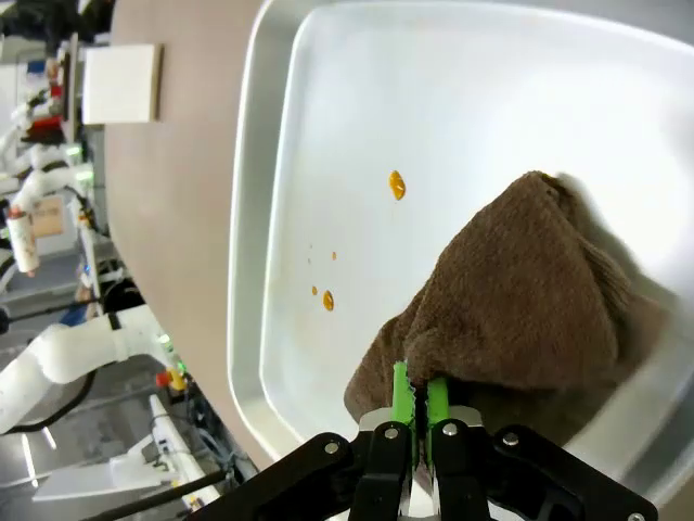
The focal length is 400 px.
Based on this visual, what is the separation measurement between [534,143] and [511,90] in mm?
24

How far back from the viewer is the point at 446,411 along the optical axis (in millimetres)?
108

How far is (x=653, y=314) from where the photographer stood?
10.7cm

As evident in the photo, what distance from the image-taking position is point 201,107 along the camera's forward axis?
1.128 ft

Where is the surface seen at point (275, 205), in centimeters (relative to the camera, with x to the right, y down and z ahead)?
(-4.6, -4.7, 27.4)

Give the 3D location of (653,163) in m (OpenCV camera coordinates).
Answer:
(0.108, -0.038, 0.103)

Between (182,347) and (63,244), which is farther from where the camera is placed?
(63,244)

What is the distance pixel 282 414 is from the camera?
0.33 metres

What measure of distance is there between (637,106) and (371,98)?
130mm

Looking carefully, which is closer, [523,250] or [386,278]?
[523,250]

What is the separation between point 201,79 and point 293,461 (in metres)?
0.36

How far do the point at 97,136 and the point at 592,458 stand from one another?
226.8cm

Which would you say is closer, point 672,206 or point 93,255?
point 672,206

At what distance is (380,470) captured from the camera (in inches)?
3.37

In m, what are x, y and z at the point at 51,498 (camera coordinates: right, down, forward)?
(-0.683, 0.534, 0.637)

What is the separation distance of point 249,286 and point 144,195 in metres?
0.36

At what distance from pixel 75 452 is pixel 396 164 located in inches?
150.66

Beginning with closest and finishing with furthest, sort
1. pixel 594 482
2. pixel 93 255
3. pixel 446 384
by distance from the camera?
pixel 594 482 < pixel 446 384 < pixel 93 255

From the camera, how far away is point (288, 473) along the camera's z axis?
0.09 m

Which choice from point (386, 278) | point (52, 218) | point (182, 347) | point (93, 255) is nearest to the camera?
point (386, 278)

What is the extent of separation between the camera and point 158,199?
489 millimetres

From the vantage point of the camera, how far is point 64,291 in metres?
4.08

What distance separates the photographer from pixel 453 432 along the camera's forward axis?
9.5cm
